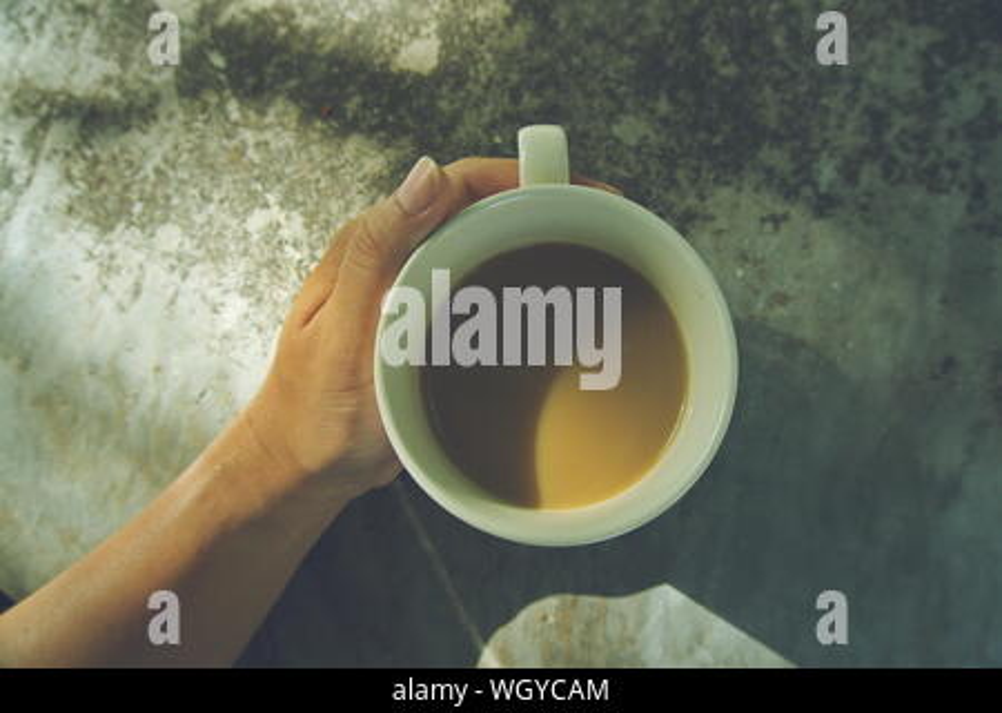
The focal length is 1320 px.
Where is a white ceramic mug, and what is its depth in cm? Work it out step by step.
Location: (635, 250)
Edges: (560, 130), (564, 544)
Apparent size = √((564 − 560)² + (544 − 130)²) = 414 px
Actual size ≈ 10.9 cm
Depth = focal length × actual size / apparent size = 1320 × 10.9 / 414 = 34.8 cm
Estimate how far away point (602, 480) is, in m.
0.362
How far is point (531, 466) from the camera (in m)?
0.364
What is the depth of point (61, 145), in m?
0.490
